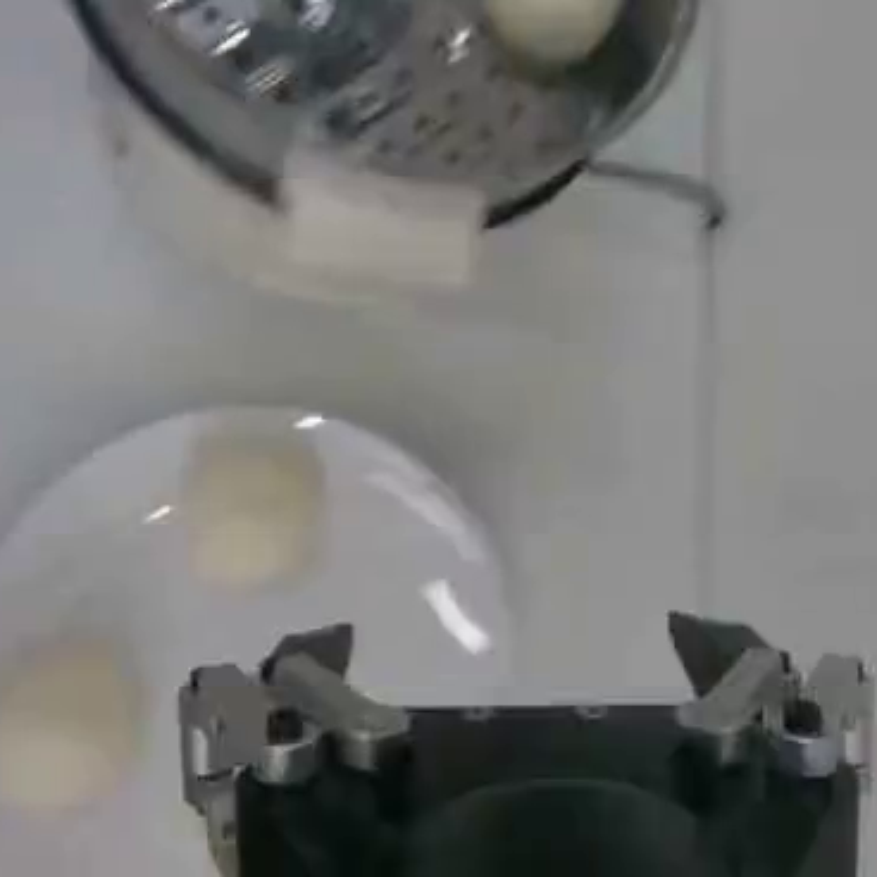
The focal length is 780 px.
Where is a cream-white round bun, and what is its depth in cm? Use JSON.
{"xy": [556, 46], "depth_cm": 40.4}
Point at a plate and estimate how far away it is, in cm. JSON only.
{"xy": [89, 577], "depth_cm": 42.8}
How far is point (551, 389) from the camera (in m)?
0.556
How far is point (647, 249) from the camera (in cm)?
60.1
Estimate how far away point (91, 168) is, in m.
0.466
